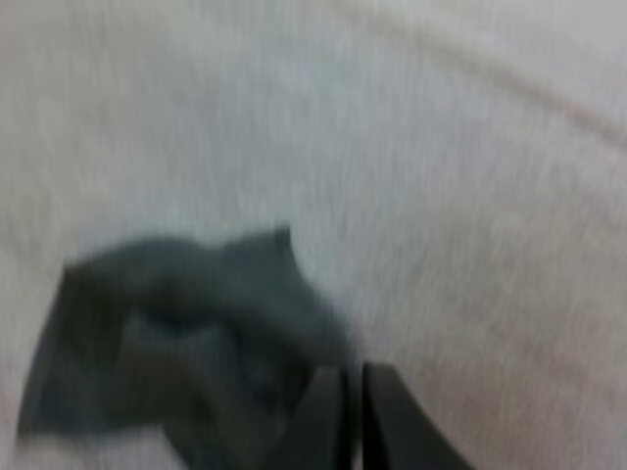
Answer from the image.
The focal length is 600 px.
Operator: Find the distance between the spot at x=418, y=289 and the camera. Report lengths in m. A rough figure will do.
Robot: 0.39 meters
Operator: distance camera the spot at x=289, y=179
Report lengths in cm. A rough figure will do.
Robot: 41 centimeters
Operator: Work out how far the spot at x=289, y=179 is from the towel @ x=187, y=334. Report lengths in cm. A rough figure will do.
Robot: 13 centimeters
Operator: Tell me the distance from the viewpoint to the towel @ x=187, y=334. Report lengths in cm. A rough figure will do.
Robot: 36 centimeters
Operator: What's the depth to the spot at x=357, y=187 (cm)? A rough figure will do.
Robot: 40 centimeters
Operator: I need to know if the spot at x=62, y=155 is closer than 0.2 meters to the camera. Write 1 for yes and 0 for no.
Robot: 0
